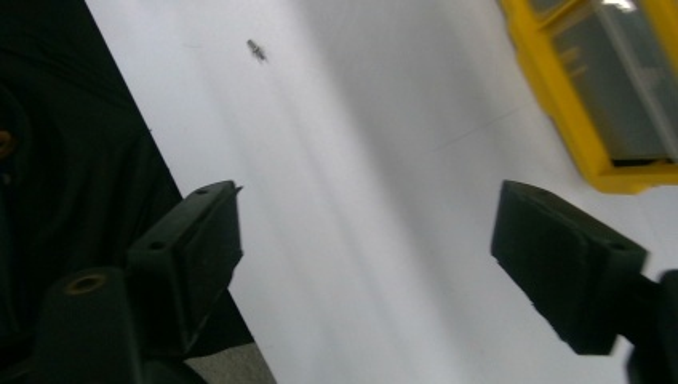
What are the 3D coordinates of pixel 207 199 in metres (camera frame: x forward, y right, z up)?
(0.088, -0.033, -0.002)

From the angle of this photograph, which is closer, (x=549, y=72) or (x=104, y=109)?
(x=549, y=72)

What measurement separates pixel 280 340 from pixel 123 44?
29.0 centimetres

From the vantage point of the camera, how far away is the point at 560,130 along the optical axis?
0.28m

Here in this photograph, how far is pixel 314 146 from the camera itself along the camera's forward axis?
296mm

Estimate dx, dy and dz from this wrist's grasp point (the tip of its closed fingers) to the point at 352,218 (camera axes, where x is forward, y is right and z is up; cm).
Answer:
(18.5, 0.4, -1.3)

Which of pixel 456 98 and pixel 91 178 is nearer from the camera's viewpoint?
pixel 456 98

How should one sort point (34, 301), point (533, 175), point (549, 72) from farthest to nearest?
point (34, 301), point (533, 175), point (549, 72)

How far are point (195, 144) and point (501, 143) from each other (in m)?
0.26

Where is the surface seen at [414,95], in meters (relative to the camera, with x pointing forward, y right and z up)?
(0.291, 0.065, 0.082)

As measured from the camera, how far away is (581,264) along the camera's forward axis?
7.1 centimetres

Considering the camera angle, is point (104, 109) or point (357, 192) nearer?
point (357, 192)

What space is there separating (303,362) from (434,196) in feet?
0.60

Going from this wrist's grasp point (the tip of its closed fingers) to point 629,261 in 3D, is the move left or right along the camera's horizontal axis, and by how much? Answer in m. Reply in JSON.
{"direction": "right", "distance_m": 0.046}

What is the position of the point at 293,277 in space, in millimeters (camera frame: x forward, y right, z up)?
(301, -38, -73)

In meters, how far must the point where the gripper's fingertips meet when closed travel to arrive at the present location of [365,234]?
0.19

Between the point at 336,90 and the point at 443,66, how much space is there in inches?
3.61

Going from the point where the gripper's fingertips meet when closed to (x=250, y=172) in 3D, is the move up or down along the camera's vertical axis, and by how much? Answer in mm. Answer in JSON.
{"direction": "up", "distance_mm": 26}

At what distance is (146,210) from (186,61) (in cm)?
16.2

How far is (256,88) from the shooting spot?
0.966 feet

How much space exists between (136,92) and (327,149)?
172mm

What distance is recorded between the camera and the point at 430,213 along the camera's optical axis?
295 millimetres

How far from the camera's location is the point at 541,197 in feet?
0.29

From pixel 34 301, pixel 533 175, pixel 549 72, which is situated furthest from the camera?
pixel 34 301

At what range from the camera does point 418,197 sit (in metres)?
0.29

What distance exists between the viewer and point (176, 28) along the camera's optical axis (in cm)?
29.4

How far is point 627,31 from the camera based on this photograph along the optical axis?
18.5 centimetres
